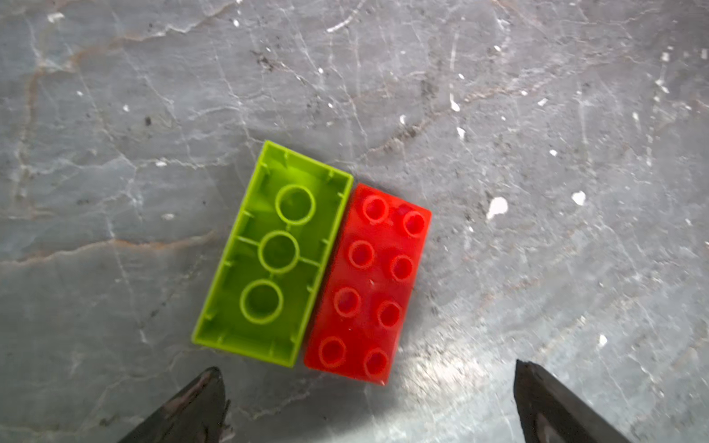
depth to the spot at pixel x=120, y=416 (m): 0.11
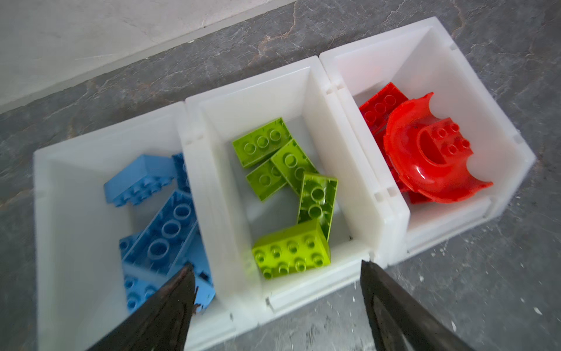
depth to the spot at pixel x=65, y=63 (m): 0.27
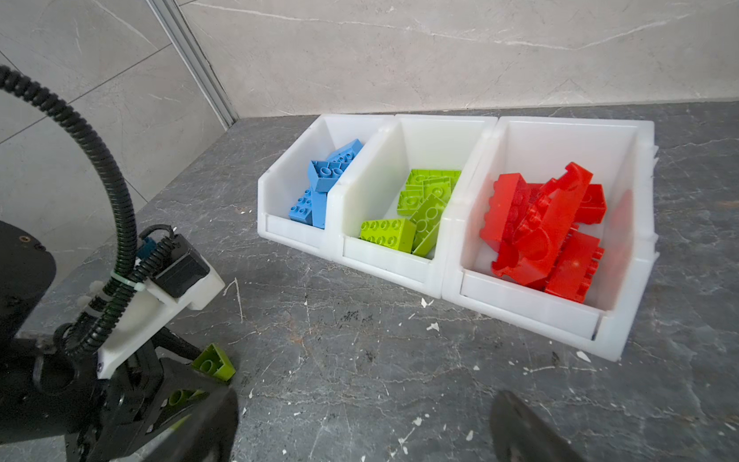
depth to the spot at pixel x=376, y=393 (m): 0.25
